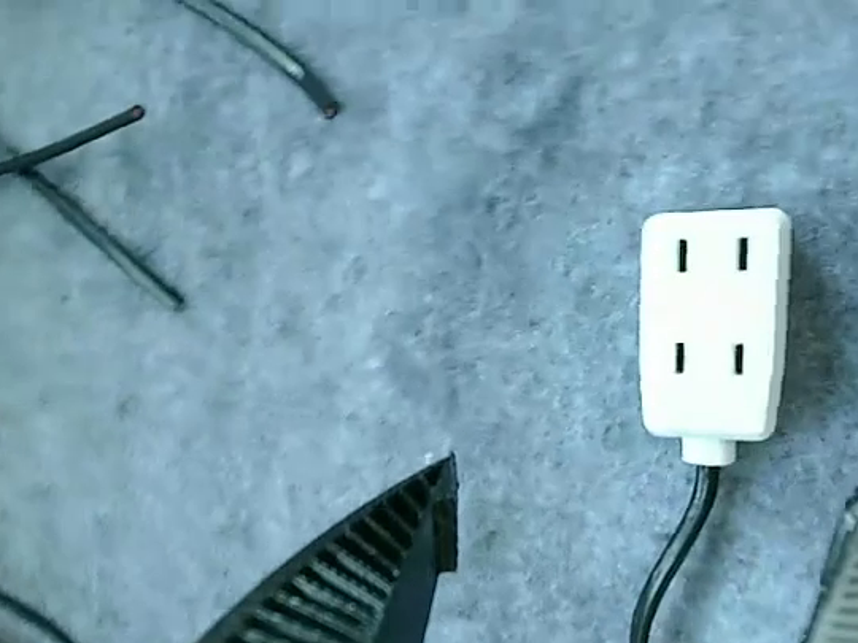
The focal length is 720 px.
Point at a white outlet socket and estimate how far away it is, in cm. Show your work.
Location: (715, 324)
Endpoints: (715, 210), (715, 438)
Size in the image = 438 - 210 = 228 px
True size ≈ 4.5 cm
Distance from the camera = focal length × true size / size in the image = 720 × 4.5 / 228 = 14.2 cm
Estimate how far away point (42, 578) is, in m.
0.25
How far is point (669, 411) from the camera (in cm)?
14.7
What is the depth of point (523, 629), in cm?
19.4
